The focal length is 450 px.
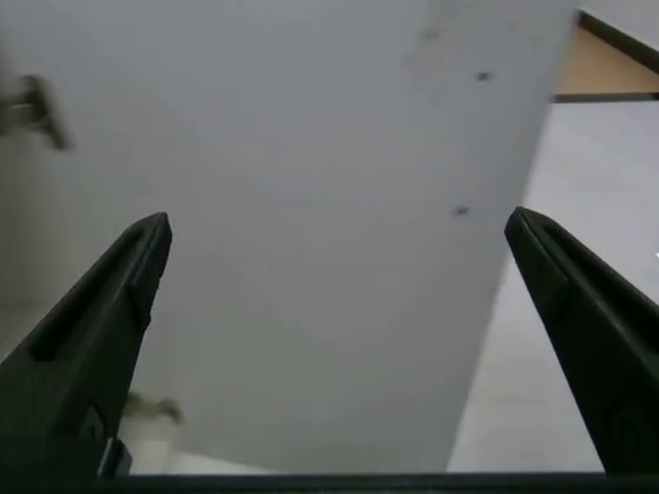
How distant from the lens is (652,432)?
75mm

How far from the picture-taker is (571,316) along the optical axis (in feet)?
0.331

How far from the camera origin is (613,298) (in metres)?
0.095

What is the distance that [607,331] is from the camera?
0.288 ft

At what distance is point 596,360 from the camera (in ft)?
0.299

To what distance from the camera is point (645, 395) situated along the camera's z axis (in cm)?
7.7

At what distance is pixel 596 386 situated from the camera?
0.091 meters

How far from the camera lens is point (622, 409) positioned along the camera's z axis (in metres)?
0.083
